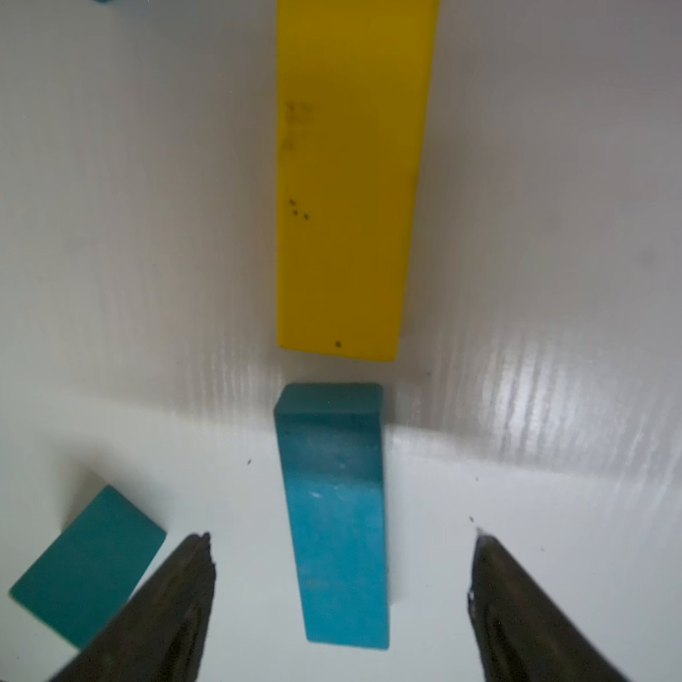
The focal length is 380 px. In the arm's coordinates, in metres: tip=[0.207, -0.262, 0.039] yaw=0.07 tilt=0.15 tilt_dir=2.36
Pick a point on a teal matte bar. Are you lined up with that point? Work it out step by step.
Teal matte bar: at (337, 518)
Spot straight below the gripper: (346, 508)
Offset right in the image: about -0.002 m
Offset up in the image: about -0.004 m
Image right, in the arm's axes = (cos(yaw), sin(yaw)) = (cos(0.07), sin(0.07)) = (0.998, 0.070)
Image up, in the arm's axes = (-sin(yaw), cos(yaw)) = (-0.070, 0.998)
Move = offset right * image right + offset up * image up = -0.002 * (0.998, 0.070) + (-0.004) * (-0.070, 0.998) = (-0.002, -0.004) m
Goal = tip + move = (0.207, -0.262) + (-0.002, -0.004) = (0.205, -0.266) m
Distance to move = sqrt((-0.002)^2 + (-0.004)^2) = 0.004 m
Lined up (within 0.02 m)? 0.004 < 0.02, so yes
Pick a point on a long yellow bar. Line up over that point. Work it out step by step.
Long yellow bar: at (346, 177)
Spot straight below the gripper: (346, 508)
Offset right in the image: about 0.001 m
Offset up in the image: about 0.082 m
Image right, in the arm's axes = (cos(yaw), sin(yaw)) = (cos(0.07), sin(0.07)) = (0.998, 0.070)
Image up, in the arm's axes = (-sin(yaw), cos(yaw)) = (-0.070, 0.998)
Move = offset right * image right + offset up * image up = 0.001 * (0.998, 0.070) + 0.082 * (-0.070, 0.998) = (-0.005, 0.082) m
Goal = tip + move = (0.207, -0.262) + (-0.005, 0.082) = (0.202, -0.180) m
Distance to move = sqrt((-0.005)^2 + 0.082^2) = 0.082 m
Lined up before moving (within 0.02 m)? 0.082 >= 0.02, so no
